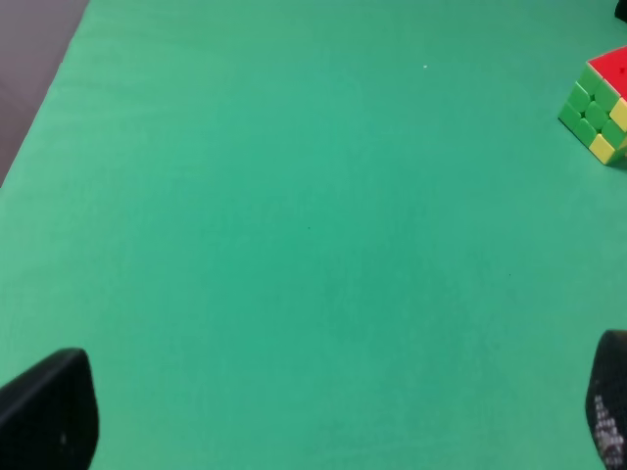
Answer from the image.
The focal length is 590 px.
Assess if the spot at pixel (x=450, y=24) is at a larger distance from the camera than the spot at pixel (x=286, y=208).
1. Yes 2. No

1

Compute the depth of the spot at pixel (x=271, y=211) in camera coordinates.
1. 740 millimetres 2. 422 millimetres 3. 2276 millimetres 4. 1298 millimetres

2

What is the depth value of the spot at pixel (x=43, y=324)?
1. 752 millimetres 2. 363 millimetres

2

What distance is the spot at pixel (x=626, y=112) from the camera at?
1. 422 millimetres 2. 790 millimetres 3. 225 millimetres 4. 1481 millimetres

1

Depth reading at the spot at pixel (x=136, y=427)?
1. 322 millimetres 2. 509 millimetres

1

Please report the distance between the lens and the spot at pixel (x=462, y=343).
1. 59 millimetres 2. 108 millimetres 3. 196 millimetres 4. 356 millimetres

4

